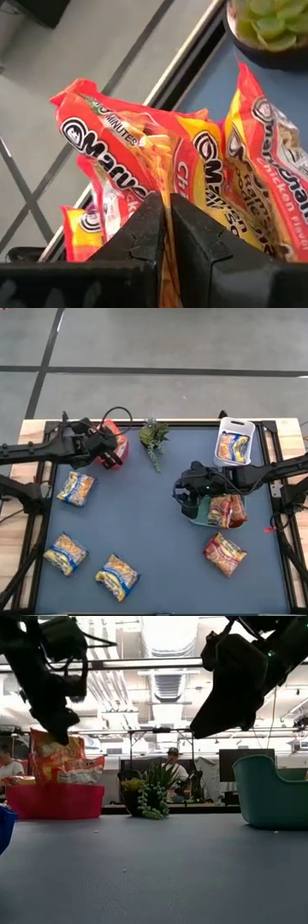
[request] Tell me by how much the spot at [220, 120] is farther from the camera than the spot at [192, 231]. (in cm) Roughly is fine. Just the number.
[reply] 21
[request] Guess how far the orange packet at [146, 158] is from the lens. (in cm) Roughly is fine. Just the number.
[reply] 12
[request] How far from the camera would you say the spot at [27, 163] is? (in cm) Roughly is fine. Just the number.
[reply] 188
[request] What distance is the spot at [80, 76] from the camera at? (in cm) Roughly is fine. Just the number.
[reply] 181
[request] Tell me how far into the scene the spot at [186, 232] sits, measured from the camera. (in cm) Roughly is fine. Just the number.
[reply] 8
